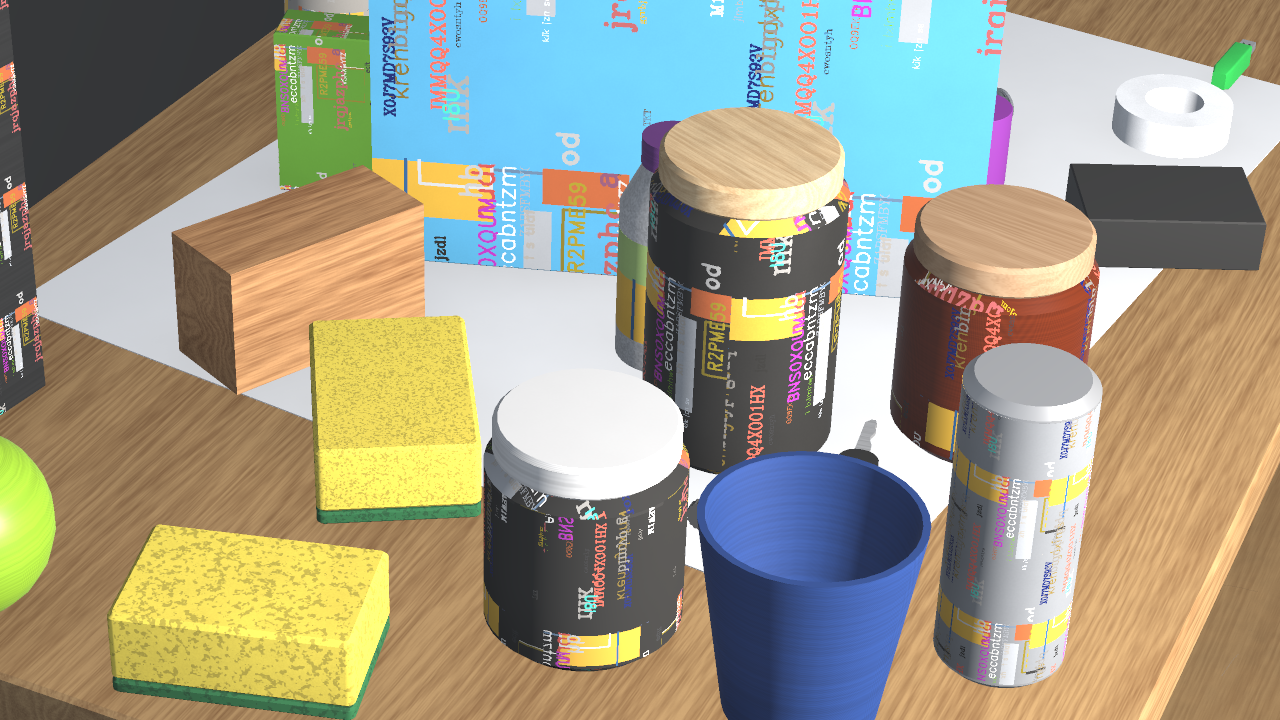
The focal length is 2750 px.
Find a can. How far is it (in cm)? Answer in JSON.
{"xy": [1016, 513], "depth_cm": 104.7}
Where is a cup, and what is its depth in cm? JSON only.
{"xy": [804, 624], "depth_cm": 101.3}
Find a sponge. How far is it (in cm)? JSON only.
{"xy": [394, 420], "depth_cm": 117.7}
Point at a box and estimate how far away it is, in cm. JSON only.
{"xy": [1169, 215], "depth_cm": 137.4}
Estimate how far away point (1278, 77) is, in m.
1.575
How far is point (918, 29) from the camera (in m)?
1.273
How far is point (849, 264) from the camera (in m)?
1.343
